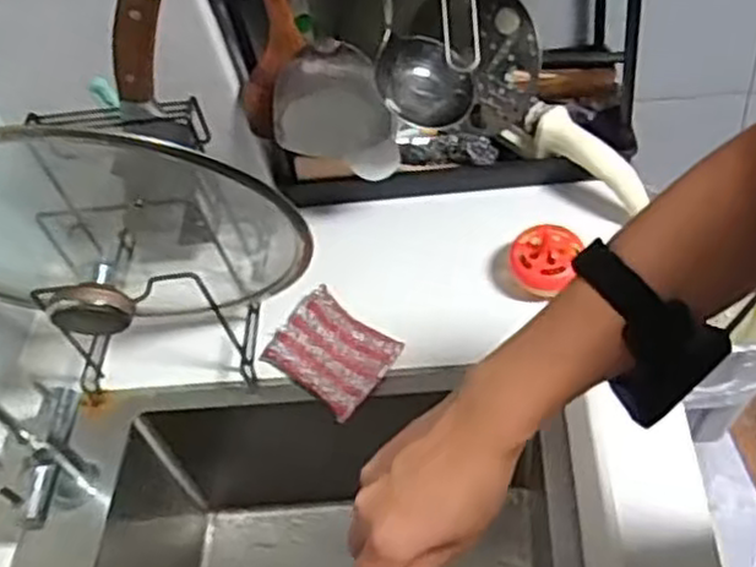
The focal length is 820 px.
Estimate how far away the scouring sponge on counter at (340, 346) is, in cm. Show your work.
Opposite edges: (289, 314), (378, 386)
True span ≈ 10.4 cm
Apparent span = √((378 − 289)² + (386 − 314)²) = 114 px
Depth = focal length × true span / apparent span = 820 × 10.4 / 114 = 74.8 cm
